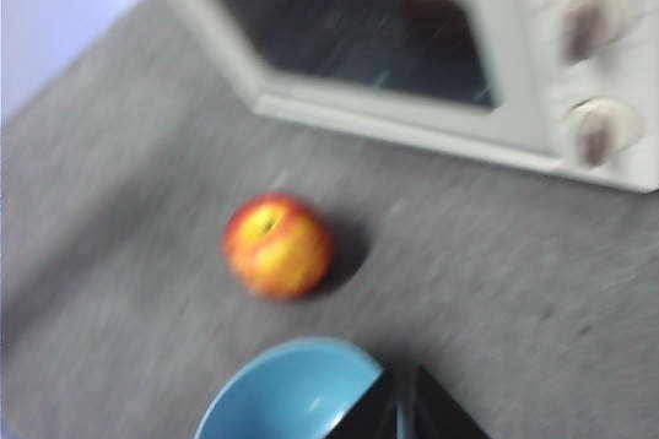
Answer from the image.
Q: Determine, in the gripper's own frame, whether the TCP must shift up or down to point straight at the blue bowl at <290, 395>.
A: down
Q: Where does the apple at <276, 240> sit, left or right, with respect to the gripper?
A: left
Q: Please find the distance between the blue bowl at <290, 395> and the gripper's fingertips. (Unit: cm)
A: 23.3
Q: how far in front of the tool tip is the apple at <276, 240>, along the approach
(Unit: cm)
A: 23.8
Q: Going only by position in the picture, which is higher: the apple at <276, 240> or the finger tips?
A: the apple at <276, 240>
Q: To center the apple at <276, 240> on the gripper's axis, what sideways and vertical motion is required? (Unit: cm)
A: 8.3 to the left, 5.3 down
